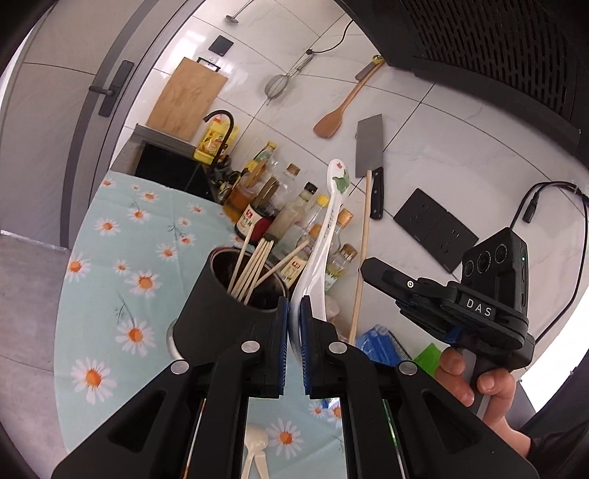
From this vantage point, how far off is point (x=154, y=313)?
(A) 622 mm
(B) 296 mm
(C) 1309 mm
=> (B) 296 mm
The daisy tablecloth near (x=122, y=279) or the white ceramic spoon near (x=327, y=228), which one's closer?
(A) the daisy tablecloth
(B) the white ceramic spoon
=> (B) the white ceramic spoon
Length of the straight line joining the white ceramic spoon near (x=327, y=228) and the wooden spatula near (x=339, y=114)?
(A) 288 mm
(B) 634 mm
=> (B) 634 mm
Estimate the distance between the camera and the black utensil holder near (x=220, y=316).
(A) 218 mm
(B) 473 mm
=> (A) 218 mm
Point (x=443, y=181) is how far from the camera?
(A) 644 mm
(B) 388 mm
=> (B) 388 mm
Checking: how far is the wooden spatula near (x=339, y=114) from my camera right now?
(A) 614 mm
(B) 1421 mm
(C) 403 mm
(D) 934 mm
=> (A) 614 mm
